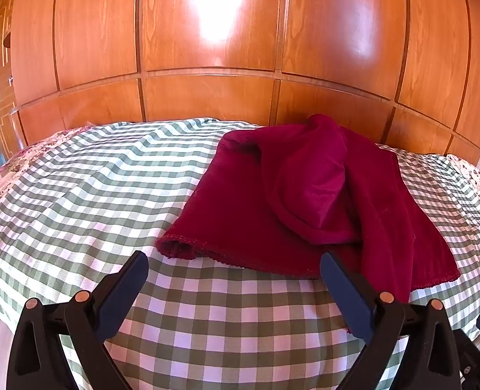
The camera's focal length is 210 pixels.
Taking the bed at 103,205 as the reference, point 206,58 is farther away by 203 mm.
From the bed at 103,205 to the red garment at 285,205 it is 251 mm.
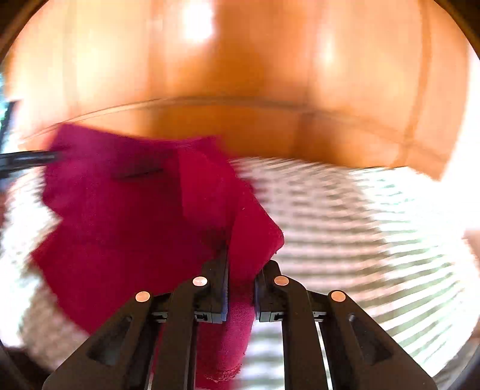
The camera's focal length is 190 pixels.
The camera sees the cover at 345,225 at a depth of 335 mm.
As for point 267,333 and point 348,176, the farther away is point 348,176.
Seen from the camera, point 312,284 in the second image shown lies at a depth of 243 mm.
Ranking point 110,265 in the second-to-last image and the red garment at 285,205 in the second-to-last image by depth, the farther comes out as the red garment at 285,205 in the second-to-last image.
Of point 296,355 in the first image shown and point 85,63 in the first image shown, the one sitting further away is point 85,63 in the first image shown.
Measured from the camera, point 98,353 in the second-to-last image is 35 mm away.
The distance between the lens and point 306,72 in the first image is 466 mm.
